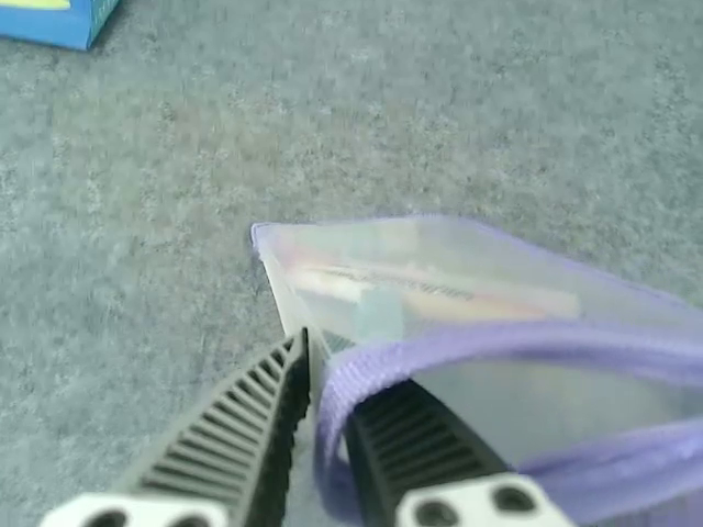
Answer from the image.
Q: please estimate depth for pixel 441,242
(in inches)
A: The depth is 11.1 inches.
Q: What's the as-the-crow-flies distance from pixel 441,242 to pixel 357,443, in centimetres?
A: Just about 19.5 centimetres.
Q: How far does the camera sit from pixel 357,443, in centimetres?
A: It's roughly 10.0 centimetres from the lens.
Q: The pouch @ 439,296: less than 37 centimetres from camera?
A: Yes.
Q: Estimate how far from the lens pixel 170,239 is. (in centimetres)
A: 29.6 centimetres, roughly.
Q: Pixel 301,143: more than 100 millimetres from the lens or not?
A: Yes.
